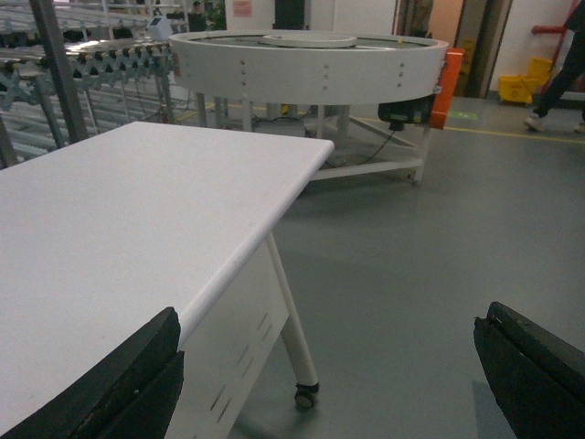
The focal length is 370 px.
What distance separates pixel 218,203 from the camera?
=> 525 mm
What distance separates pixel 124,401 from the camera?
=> 76 mm
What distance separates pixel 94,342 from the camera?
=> 312 mm
